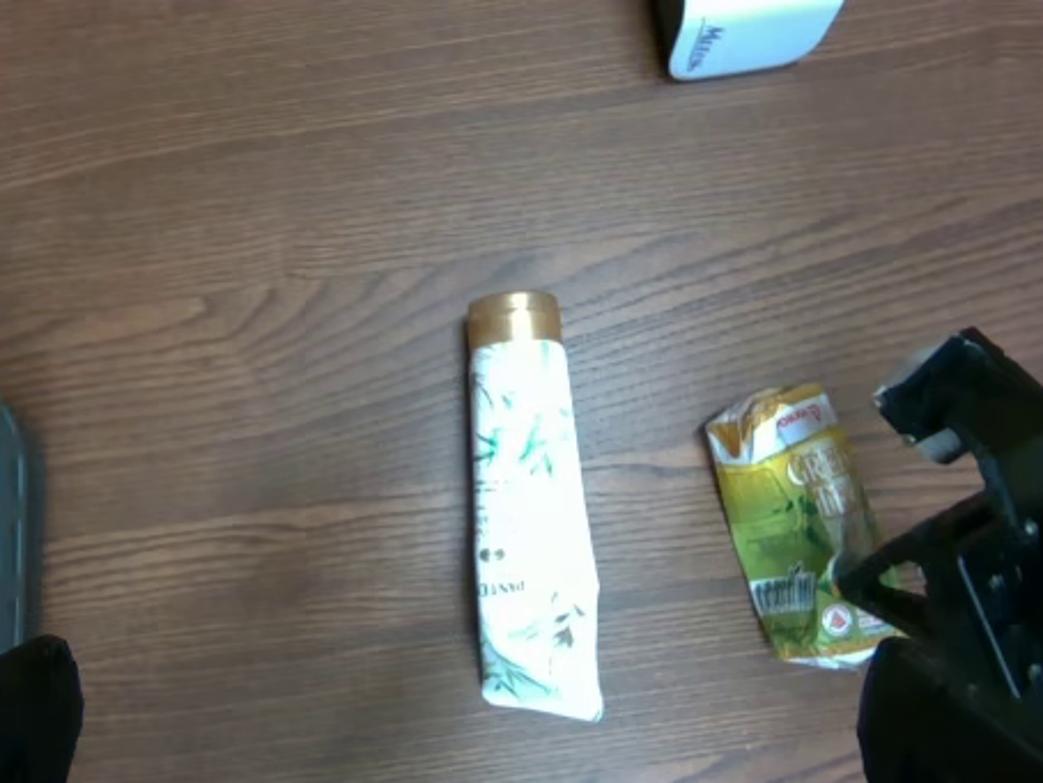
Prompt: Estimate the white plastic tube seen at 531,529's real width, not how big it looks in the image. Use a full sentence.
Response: The estimated width of the white plastic tube seen at 531,529 is 2.1 inches.

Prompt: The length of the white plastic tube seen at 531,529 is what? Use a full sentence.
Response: Physically, the white plastic tube seen at 531,529 is about 7.9 inches in length.

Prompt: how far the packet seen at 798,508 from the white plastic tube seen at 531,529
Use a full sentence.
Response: A straight line from the packet seen at 798,508 to the white plastic tube seen at 531,529 would be 5.2 inches long.

